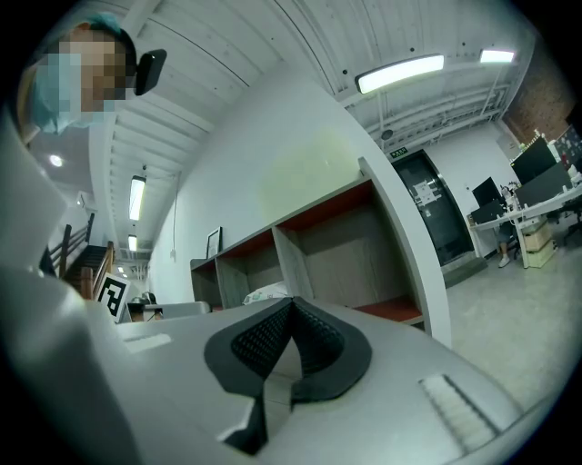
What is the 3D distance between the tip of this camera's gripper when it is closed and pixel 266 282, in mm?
433

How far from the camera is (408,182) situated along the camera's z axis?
2.286m

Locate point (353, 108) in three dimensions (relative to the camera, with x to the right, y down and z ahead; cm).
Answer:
(77.8, -159.5, 135.1)

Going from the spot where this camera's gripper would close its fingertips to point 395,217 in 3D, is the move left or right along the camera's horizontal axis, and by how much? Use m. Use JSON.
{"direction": "right", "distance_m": 0.185}

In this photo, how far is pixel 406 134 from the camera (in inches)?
72.34

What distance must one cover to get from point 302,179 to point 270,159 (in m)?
0.228

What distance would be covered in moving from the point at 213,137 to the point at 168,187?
1508 mm

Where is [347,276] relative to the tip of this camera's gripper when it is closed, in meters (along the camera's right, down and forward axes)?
(0.157, 0.074, 0.248)

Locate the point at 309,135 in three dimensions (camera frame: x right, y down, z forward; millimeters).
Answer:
(66, -387, 493)

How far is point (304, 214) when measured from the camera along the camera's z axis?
326 millimetres

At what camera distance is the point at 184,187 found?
137.7 centimetres

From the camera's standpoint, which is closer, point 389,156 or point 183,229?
point 183,229

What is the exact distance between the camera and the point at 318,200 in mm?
289

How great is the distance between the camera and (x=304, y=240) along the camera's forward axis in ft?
1.440

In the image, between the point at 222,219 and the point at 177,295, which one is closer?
the point at 222,219

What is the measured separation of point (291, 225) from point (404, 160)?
11.400ft

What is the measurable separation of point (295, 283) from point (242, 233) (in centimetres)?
40.6

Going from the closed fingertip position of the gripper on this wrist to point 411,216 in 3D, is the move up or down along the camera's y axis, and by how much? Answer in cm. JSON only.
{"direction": "up", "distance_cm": 8.9}

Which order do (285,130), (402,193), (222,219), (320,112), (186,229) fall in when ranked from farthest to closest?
1. (186,229)
2. (222,219)
3. (285,130)
4. (320,112)
5. (402,193)

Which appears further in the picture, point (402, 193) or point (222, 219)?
point (222, 219)

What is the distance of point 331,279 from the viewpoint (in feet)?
1.235

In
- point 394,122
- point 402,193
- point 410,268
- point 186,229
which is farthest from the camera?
point 394,122

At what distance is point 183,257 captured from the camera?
1.087 metres

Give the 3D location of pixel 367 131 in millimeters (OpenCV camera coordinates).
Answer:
(1110, -1489, 1639)

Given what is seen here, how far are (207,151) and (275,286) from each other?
4.751 feet

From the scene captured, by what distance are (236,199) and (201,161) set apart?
3.183ft

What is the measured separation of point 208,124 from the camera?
108.3cm
